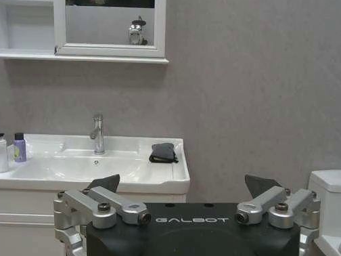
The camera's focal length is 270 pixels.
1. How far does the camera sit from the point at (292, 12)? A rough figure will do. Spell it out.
One hundred twenty-one centimetres.
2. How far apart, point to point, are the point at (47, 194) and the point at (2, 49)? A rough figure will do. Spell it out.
Seventy-one centimetres.
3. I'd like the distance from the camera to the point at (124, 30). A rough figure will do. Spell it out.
One hundred seventeen centimetres.
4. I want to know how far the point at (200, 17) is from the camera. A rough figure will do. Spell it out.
One hundred twenty-one centimetres.
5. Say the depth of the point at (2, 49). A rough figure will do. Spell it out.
One hundred fifteen centimetres.
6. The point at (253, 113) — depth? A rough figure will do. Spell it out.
One hundred thirty-one centimetres.
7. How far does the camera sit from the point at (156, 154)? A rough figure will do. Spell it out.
One hundred seventeen centimetres.
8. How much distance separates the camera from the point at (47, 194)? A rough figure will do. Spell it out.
Eighty-nine centimetres.
